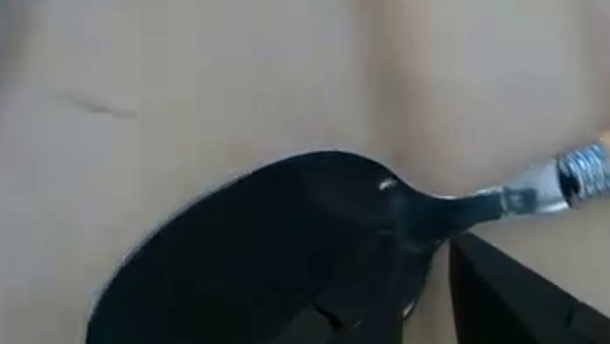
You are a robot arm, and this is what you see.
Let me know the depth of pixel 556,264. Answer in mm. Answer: Roughly 109 millimeters.
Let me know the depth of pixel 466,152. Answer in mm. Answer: Roughly 117 millimeters.
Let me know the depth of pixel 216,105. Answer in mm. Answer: Roughly 126 millimeters.
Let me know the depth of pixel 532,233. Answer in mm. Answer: Roughly 111 millimeters.
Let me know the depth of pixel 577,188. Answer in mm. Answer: Roughly 108 millimeters.
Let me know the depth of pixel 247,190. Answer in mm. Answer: Roughly 123 millimeters.
